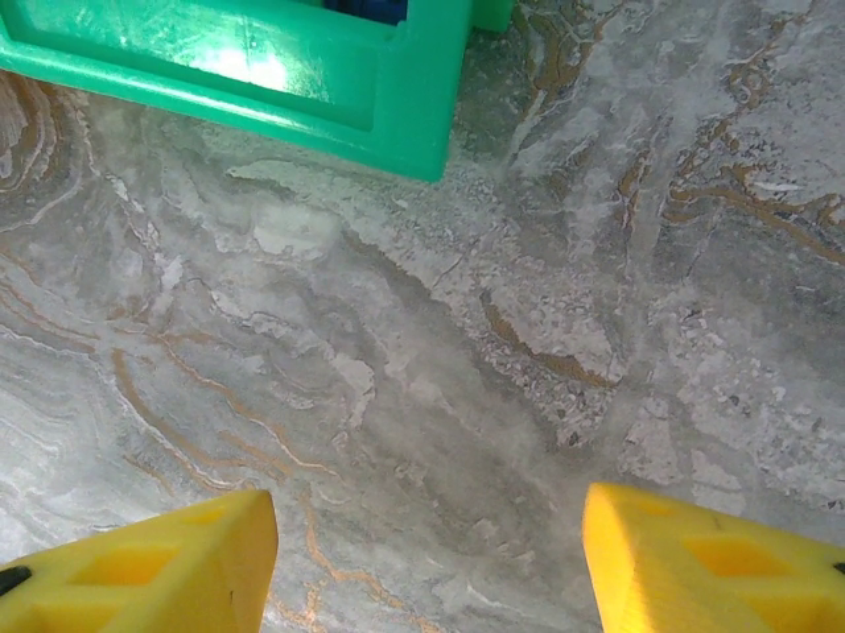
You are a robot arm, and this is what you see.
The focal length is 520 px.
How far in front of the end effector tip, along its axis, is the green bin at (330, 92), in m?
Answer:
About 0.047 metres.
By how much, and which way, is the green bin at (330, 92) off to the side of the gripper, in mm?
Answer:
Something like 20 millimetres left.
